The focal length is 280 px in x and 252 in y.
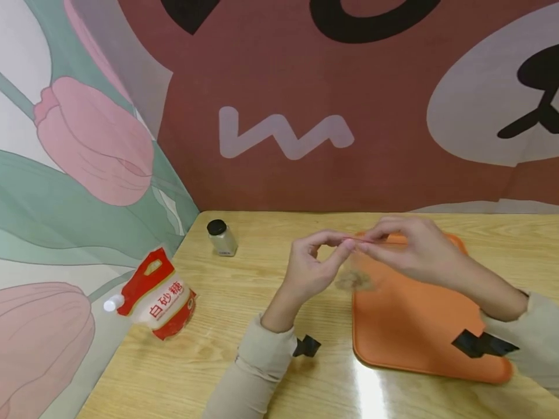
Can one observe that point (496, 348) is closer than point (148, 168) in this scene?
Yes

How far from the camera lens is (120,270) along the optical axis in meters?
0.552

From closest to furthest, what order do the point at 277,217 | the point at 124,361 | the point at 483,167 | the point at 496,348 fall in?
1. the point at 496,348
2. the point at 124,361
3. the point at 483,167
4. the point at 277,217

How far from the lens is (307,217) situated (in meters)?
0.745

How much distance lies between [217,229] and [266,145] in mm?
232

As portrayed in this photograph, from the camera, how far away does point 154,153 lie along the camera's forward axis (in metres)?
0.632

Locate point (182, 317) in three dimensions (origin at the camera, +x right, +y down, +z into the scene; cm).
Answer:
(-18.7, 23.2, 52.2)

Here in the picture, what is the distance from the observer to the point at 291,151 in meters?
0.595

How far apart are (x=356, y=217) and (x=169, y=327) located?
0.510 m

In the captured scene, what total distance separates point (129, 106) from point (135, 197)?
0.212 m

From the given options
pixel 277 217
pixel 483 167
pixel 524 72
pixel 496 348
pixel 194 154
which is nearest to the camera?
pixel 496 348

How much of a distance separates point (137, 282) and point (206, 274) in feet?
0.662

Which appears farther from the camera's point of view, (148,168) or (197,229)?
(197,229)

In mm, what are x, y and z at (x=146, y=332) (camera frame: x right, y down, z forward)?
(-274, 284, 556)

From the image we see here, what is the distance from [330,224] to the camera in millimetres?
705

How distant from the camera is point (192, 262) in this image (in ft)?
2.180

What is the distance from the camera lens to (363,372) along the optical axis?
1.444 ft

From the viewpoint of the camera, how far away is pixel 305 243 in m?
0.367

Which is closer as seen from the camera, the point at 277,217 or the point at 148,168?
the point at 148,168

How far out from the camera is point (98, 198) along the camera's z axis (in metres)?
0.488

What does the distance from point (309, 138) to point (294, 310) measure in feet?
1.216

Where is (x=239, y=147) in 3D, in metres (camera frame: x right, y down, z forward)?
(-0.088, -0.154, 0.607)

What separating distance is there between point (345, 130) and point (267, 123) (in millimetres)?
156
